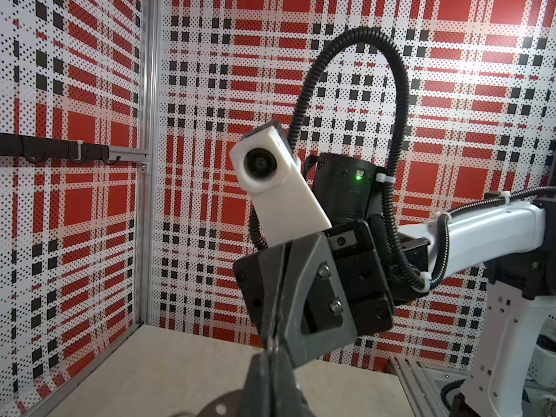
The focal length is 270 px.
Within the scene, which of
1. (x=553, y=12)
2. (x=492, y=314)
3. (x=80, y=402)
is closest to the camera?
(x=492, y=314)

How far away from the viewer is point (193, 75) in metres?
0.716

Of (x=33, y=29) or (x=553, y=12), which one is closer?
(x=33, y=29)

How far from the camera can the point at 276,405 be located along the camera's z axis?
2.68 inches

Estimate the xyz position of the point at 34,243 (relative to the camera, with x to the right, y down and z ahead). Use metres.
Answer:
(-0.443, 0.060, 0.475)

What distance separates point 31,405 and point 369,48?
1.008 m

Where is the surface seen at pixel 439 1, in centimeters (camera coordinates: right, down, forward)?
(36.8, -44.4, 64.1)

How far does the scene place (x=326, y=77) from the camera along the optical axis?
0.685 meters

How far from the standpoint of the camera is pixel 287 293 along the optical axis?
0.132 m

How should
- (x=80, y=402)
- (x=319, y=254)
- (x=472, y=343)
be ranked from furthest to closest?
(x=472, y=343) → (x=80, y=402) → (x=319, y=254)

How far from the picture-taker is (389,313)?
0.168 metres

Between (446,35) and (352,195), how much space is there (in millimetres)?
633

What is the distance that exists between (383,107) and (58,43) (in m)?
0.680

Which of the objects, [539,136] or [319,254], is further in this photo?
[539,136]

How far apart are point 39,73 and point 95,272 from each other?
40.6 cm

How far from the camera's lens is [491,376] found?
0.388 metres

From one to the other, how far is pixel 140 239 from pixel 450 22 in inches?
36.94

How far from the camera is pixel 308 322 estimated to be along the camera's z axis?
0.545 ft

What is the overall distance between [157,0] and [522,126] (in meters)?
0.937

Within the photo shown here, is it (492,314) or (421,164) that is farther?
(421,164)

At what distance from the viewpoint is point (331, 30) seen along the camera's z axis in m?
0.669

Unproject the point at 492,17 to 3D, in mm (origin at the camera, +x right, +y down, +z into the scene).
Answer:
(484, -405, 637)

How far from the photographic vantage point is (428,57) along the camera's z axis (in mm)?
658
